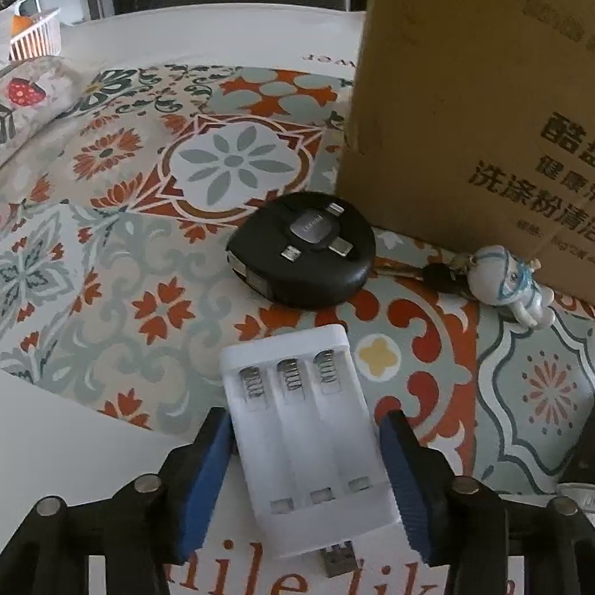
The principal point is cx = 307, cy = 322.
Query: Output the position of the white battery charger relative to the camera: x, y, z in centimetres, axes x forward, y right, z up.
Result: (11.0, 0.4, -5.2)
